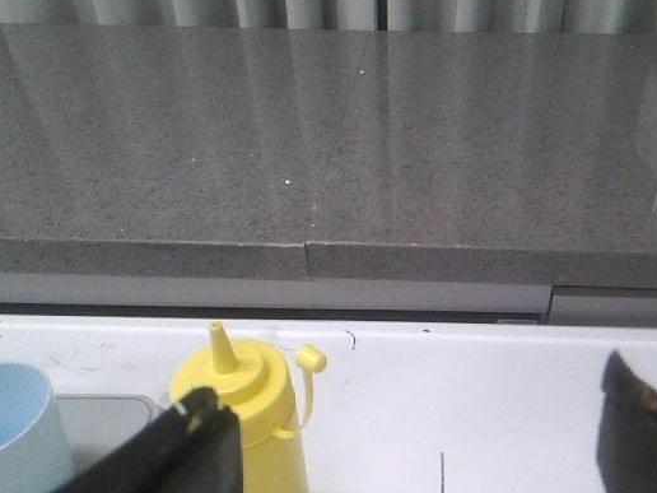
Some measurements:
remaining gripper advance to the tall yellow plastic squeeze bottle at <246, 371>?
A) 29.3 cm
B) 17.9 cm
B
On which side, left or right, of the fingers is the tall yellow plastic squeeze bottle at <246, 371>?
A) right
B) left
B
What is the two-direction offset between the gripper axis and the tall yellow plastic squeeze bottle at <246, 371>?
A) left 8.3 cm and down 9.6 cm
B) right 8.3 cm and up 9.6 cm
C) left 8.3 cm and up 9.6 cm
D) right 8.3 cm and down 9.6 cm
A
